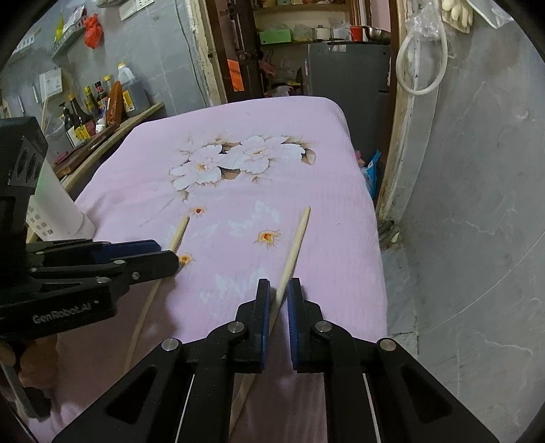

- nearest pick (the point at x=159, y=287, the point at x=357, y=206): the point at x=159, y=287
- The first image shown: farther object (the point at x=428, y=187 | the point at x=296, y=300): the point at x=428, y=187
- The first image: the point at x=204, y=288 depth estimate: 132 mm
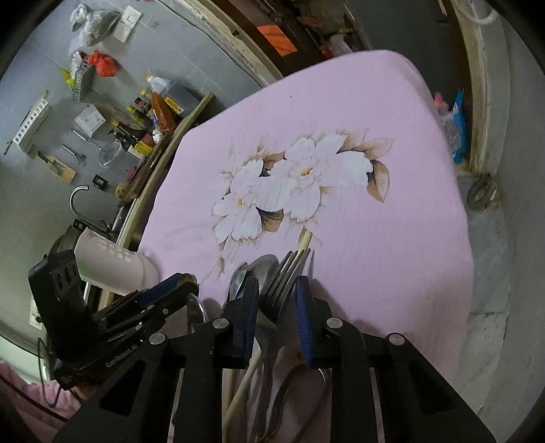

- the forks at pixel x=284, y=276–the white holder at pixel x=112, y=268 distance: 224 mm
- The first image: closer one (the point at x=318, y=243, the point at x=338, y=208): the point at x=318, y=243
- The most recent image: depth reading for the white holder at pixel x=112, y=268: 203 mm
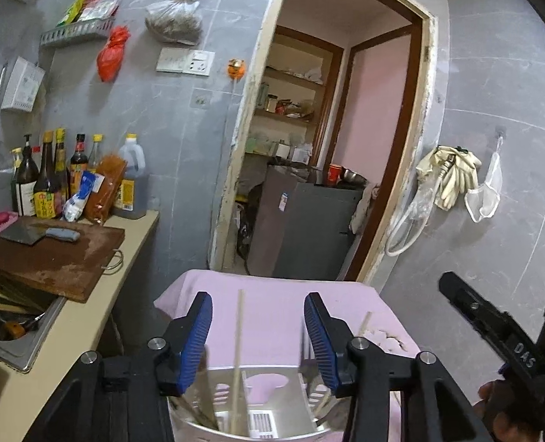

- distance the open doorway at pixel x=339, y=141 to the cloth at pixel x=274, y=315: 1721 mm
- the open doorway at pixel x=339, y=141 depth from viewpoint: 1833 mm
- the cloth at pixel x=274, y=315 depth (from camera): 427 mm
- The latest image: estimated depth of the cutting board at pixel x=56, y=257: 327 mm
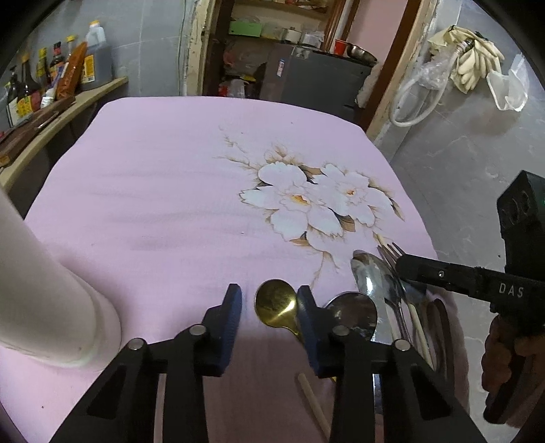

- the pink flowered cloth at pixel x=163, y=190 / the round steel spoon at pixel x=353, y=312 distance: 169 mm
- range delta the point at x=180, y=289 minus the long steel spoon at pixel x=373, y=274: -28 mm
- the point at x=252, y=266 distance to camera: 137 mm
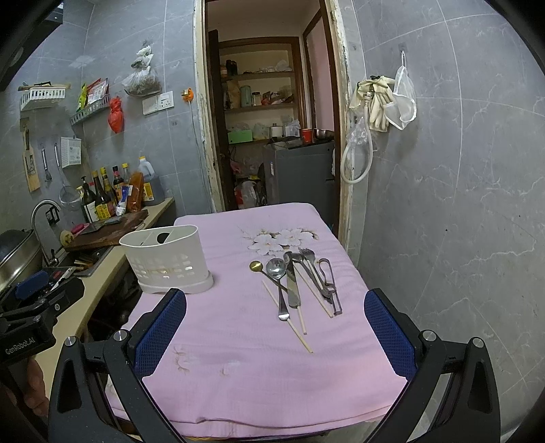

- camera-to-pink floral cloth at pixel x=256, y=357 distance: 260 mm
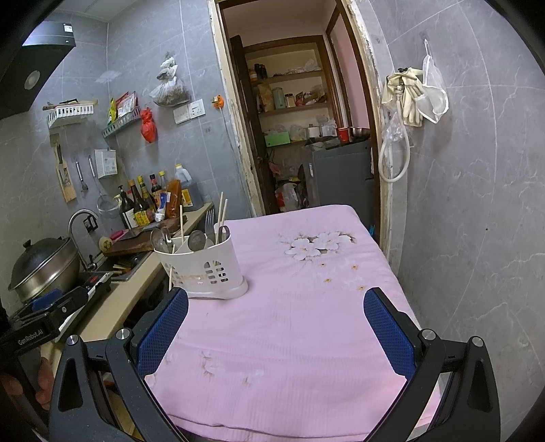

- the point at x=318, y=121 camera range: 2053 mm
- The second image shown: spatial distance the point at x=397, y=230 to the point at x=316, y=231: 51 mm
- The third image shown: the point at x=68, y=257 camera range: 343 mm
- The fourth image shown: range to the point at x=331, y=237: 167 mm
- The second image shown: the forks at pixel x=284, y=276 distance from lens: 123 mm
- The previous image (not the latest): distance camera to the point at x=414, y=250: 734 mm
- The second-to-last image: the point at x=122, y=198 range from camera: 836 mm
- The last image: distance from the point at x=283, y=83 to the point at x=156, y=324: 2432 mm
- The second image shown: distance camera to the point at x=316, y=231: 132 mm
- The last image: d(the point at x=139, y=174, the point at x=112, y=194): 210 mm
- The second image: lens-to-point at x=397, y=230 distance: 99 mm
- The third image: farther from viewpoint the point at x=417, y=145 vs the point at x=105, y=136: the point at x=417, y=145
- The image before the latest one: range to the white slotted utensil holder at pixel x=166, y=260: 356 mm
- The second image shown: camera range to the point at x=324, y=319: 80 mm
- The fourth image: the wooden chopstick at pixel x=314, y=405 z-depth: 89 mm
